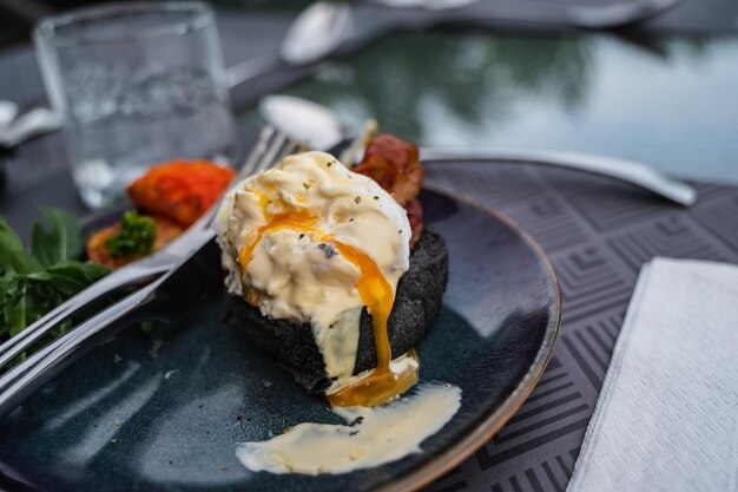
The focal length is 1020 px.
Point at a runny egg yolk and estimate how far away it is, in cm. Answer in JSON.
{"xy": [370, 299], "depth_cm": 35.6}
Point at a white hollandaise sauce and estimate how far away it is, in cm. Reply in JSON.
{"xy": [356, 434], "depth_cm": 33.7}
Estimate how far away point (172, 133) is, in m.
0.547
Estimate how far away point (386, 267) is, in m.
0.361
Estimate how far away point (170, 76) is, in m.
0.545
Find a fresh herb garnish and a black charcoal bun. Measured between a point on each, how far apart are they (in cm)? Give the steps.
Fresh herb garnish: pixel (133, 236), depth: about 43.0 cm
Black charcoal bun: pixel (399, 325), depth: about 37.1 cm
Gap in the image plane: about 11.5 cm
Depth gap = 43.0 - 37.1 = 5.9 cm
Straight-line distance = sqrt(gap in the image plane^2 + depth gap^2) = sqrt(11.5^2 + 5.9^2) = 12.9 cm
